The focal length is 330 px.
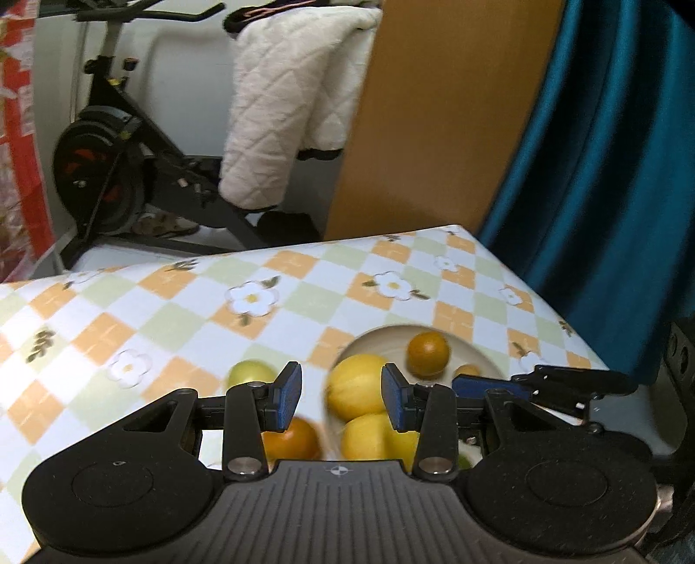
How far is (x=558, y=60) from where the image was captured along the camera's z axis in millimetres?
369

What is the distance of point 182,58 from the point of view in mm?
843

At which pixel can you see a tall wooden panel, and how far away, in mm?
(443, 117), 485 mm

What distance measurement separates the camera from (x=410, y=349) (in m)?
0.297

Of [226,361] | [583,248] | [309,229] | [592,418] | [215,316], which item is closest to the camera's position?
[592,418]

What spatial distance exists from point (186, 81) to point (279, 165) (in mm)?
697

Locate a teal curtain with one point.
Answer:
(608, 152)

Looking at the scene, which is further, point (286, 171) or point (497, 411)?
point (286, 171)

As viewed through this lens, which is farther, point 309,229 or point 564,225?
point 309,229

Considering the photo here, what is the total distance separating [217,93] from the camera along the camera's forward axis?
37.39 inches

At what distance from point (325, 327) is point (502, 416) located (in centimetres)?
26.9

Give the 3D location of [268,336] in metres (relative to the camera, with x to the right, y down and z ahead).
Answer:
(-0.071, 0.042, 0.315)

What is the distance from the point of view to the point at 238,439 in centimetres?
7.0

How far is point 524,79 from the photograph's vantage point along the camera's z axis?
414mm

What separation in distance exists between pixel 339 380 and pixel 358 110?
18.03 inches

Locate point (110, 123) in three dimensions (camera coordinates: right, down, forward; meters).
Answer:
(-0.704, -0.524, 0.710)

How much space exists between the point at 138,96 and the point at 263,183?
0.819m

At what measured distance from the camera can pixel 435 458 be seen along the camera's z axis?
0.199ft

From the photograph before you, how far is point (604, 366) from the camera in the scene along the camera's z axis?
1.239 feet
